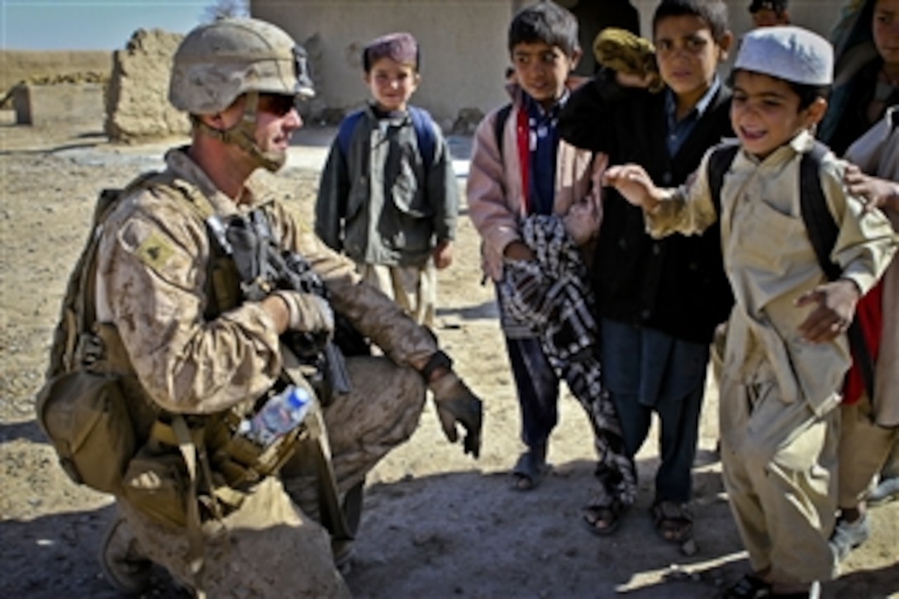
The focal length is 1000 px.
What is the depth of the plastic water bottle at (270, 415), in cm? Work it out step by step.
Edges: (249, 439), (307, 391)
Real size ≈ 21.6 cm
Size in the image = √((307 - 249)² + (439 - 391)²) = 75 px
Depth = focal length · real size / size in the image = 1000 · 21.6 / 75 = 288.0 cm
